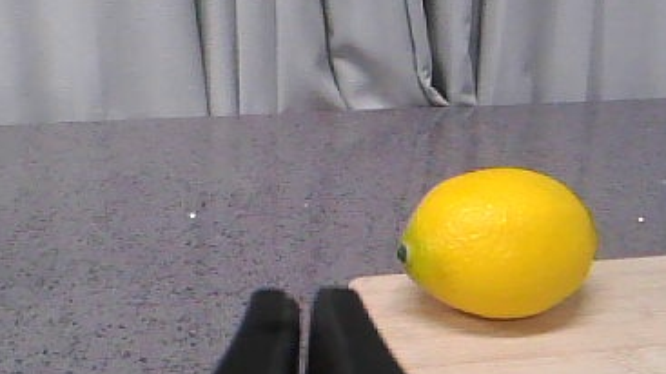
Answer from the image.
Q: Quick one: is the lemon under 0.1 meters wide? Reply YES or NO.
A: YES
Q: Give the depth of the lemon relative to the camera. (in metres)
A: 0.370 meters
